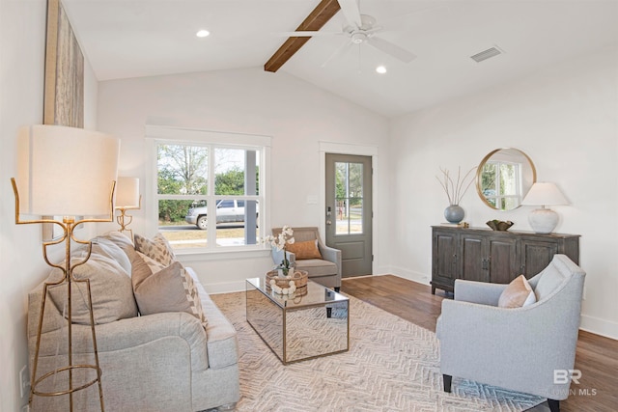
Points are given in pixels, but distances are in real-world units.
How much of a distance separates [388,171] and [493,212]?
2005mm

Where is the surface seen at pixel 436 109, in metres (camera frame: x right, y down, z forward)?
(1.87, -1.41, 5.20)

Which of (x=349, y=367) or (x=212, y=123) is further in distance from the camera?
(x=212, y=123)

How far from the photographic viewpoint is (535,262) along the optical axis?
3.57m

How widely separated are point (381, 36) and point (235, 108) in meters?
2.16

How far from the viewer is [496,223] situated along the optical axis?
13.3ft

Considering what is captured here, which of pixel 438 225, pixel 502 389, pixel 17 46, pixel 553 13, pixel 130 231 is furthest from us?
pixel 438 225

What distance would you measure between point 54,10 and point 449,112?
14.8ft

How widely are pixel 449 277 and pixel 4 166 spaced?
441 cm

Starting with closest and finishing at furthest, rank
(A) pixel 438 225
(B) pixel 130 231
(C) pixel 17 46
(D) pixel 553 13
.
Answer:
1. (C) pixel 17 46
2. (D) pixel 553 13
3. (B) pixel 130 231
4. (A) pixel 438 225

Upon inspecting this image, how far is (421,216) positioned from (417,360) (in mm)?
3040

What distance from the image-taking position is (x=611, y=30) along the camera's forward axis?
3111mm

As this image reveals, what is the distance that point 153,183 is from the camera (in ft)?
14.6

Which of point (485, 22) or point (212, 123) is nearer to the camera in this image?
point (485, 22)

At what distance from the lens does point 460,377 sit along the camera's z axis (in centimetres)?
229

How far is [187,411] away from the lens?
1931 millimetres

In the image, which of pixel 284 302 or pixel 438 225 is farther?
pixel 438 225

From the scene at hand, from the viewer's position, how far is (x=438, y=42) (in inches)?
147

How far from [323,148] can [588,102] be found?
126 inches

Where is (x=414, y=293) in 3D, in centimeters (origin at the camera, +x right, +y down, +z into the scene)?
(141, 117, 474)

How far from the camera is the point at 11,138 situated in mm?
1634

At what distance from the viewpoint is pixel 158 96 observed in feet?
14.6

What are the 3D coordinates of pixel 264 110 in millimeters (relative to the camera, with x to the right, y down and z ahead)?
(-640, -1364, 5074)
